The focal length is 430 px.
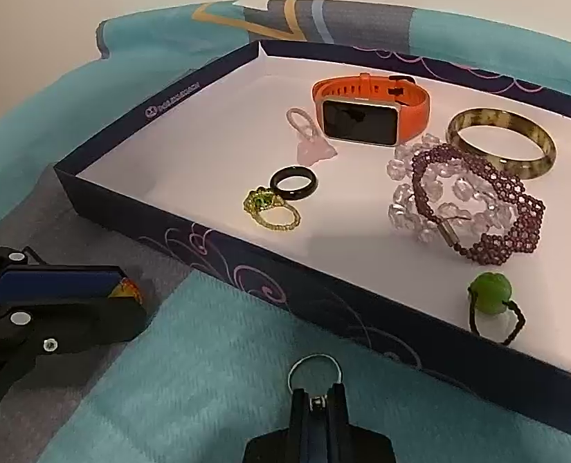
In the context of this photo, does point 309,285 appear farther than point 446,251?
No

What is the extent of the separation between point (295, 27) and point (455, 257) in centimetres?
29.2

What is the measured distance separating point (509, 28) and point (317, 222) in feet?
0.755

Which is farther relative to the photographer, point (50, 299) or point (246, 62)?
point (246, 62)

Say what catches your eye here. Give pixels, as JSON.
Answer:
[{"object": "silver ring", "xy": [315, 370]}]

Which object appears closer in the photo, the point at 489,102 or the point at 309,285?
the point at 309,285

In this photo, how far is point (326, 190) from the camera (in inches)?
7.86

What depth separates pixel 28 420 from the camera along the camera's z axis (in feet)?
0.431

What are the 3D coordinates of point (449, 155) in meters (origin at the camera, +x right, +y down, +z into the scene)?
(0.072, -0.036, 0.179)

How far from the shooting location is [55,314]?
0.422 feet

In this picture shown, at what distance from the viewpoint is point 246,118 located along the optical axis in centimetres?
26.6

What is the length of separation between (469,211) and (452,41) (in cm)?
19.1

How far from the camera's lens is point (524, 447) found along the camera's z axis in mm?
100

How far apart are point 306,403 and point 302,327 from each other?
1.58 inches

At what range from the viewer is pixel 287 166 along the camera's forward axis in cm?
21.8

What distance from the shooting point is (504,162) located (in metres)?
0.186

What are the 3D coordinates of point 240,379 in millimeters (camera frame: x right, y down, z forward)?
(-15, 49, 135)

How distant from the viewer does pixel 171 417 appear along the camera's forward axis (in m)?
0.127
